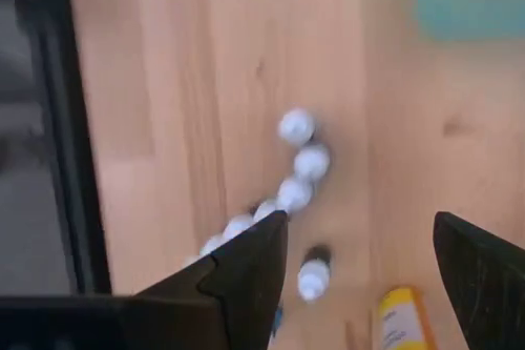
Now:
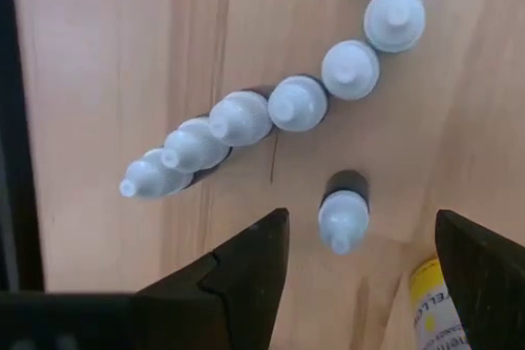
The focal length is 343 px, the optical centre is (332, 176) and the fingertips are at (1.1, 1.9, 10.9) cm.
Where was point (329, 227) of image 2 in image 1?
[303, 287]
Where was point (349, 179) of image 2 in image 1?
[316, 251]
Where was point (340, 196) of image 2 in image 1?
[310, 263]
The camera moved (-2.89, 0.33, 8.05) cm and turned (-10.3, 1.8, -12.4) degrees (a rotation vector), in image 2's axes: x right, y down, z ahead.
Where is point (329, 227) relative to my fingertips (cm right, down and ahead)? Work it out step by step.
Match in image 1: (303, 287)
Lens distortion: small
With the camera's turn undone = (303, 287) rotated by (10.3, -1.8, 12.4) degrees = (278, 213)
Disparity in x = 278 - 329 = -51 px
Pixels from centre = 278 - 332 = -54 px
Depth = (focal length * move right - pixels from centre * move ahead) / disparity = (343 * (-2.89) - (-54) * 8.05) / (-51) = (-991.27 - (-434.7)) / (-51) = -556.57 / (-51) = 10.9 cm
Right of the camera = (x - centre x) * depth / focal length = (329 - 332) * 10.9 / 343 = -0.1 cm
Down from the camera = (y - centre y) * depth / focal length = (227 - 176) * 10.9 / 343 = 1.6 cm
From the fingertips = (right, down, depth) - fingertips = (-0.1, 1.6, 10.9) - (1.1, 1.9, 10.9) = (-1.2, -0.3, 0.0) cm
Between the fingers? yes
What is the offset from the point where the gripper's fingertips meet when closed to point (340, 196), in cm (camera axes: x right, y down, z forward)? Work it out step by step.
Match in image 1: (310, 263)
Lens distortion: small
With the camera's turn undone = (310, 263) rotated by (10.3, -1.8, 12.4) degrees = (289, 193)
Disparity in x = 289 - 340 = -51 px
Pixels from centre = 289 - 332 = -43 px
Depth = (focal length * move right - pixels from centre * move ahead) / disparity = (343 * (-2.89) - (-43) * 8.05) / (-51) = (-991.27 - (-346.15)) / (-51) = -645.12 / (-51) = 12.6 cm
Right of the camera = (x - centre x) * depth / focal length = (340 - 332) * 12.6 / 343 = 0.3 cm
Down from the camera = (y - centre y) * depth / focal length = (196 - 176) * 12.6 / 343 = 0.7 cm
From the fingertips = (right, down, depth) - fingertips = (0.3, 0.7, 12.6) - (1.1, 1.9, 10.9) = (-0.8, -1.2, 1.7) cm
Between the fingers? no
